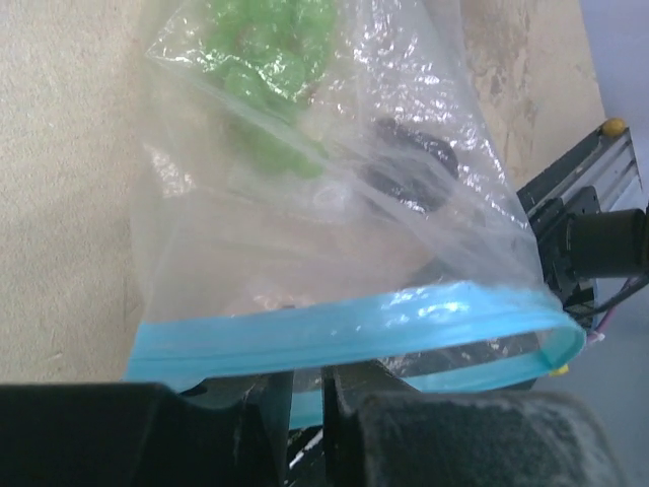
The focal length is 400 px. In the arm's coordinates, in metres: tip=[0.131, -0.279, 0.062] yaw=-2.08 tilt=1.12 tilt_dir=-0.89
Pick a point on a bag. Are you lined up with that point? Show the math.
Bag: at (330, 217)
Going straight down, the gripper lands at: (249, 312)
Offset right in the image ≈ 0.049 m
Offset up in the image ≈ 0.052 m
Image right, in the arm's axes = (cos(yaw), sin(yaw)) = (cos(-2.08), sin(-2.08)) = (-0.487, -0.873)
Image up, in the arm's axes = (-sin(yaw), cos(yaw)) = (0.873, -0.487)
Move = offset right × image right + offset up × image up = 0.049 × (-0.487, -0.873) + 0.052 × (0.873, -0.487) = (0.022, -0.068) m
Goal = tip + move = (0.131, -0.279) + (0.022, -0.068) = (0.153, -0.347) m
Distance to move = √(0.022² + (-0.068)²) = 0.071 m
Lined up (within 0.02 m)? 0.071 ≥ 0.02, so no
